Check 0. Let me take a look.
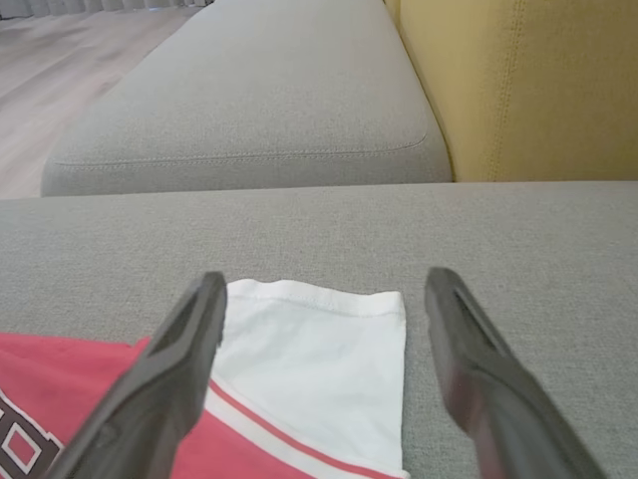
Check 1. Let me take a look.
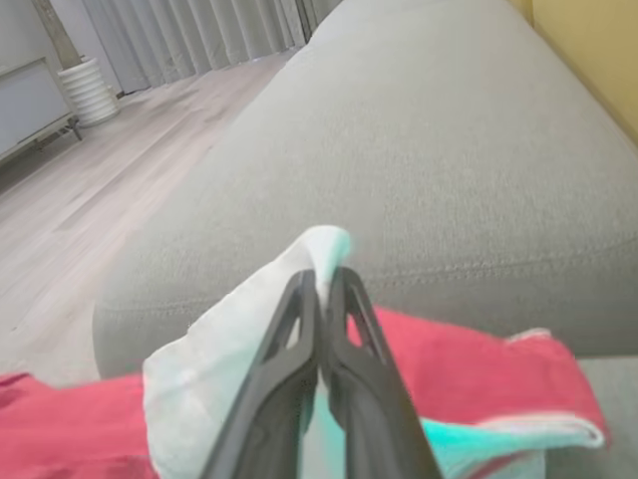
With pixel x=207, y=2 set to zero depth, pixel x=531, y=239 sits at -310 cm.
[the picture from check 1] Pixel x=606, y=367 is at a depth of 24 cm.
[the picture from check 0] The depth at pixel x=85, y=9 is 360 cm.
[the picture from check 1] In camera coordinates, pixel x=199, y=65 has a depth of 373 cm.
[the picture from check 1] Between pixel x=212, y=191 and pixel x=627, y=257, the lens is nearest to pixel x=627, y=257.
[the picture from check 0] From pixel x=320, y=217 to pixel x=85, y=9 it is 399 cm.
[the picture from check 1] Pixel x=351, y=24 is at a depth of 132 cm.
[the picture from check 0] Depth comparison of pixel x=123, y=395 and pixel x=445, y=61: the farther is pixel x=445, y=61.
